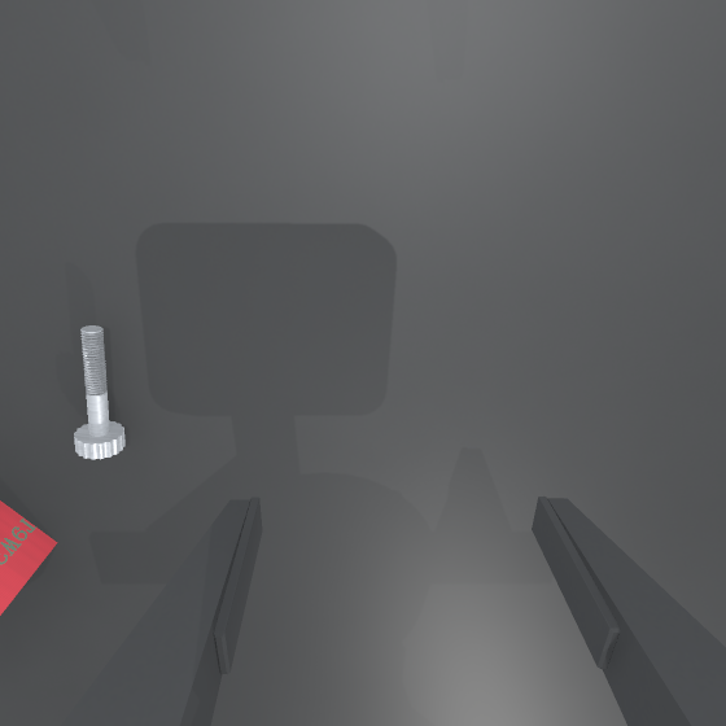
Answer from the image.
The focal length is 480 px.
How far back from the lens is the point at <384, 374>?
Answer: 13.0 cm
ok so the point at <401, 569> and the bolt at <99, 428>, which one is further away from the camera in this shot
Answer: the point at <401, 569>
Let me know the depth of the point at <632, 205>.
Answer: 11.3 cm
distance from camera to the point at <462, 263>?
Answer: 11.8 cm
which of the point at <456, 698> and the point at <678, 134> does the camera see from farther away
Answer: the point at <456, 698>
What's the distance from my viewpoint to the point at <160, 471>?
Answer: 14.1 cm
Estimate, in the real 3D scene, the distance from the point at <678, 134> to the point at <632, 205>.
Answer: 1.7 cm
